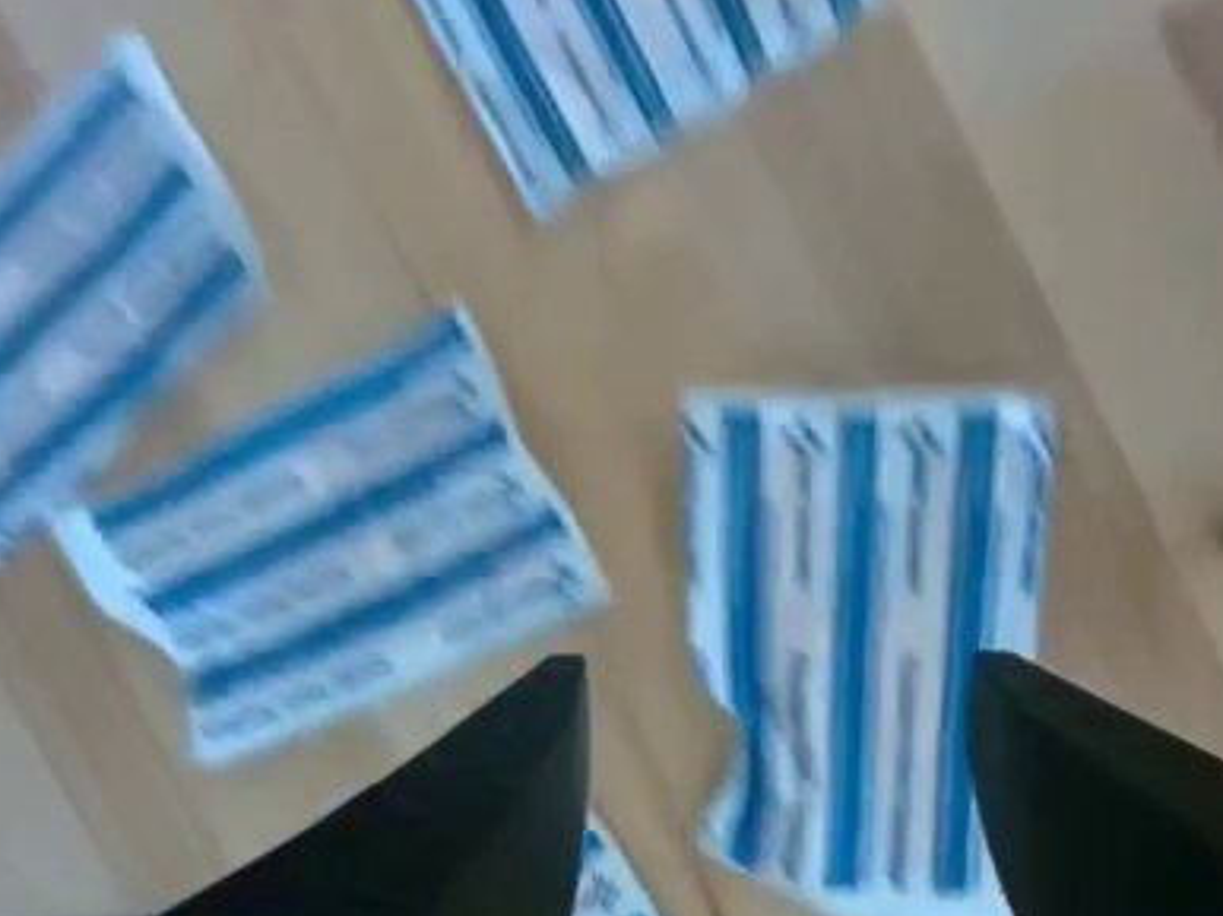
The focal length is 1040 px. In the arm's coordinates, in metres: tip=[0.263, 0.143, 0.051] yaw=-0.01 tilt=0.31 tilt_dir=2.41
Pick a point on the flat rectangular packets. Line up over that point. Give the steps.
Flat rectangular packets: pixel (869, 654)
Spot straight below the gripper: (859, 599)
Gap right in the picture ≈ 0.002 m
Gap up in the picture ≈ -0.009 m
Picture right, in the arm's axes = (cos(yaw), sin(yaw)) = (cos(-0.01), sin(-0.01)) = (1.000, -0.010)
Picture up, in the arm's axes = (-sin(yaw), cos(yaw)) = (0.010, 1.000)
Move = gap right × picture right + gap up × picture up = 0.002 × (1.000, -0.010) + (-0.009) × (0.010, 1.000) = (0.002, -0.009) m
Target = tip + move = (0.263, 0.143) + (0.002, -0.009) = (0.265, 0.134) m
Distance to move = √(0.002² + (-0.009)²) = 0.009 m
Lined up already (within 0.02 m)? 0.009 < 0.02, so yes
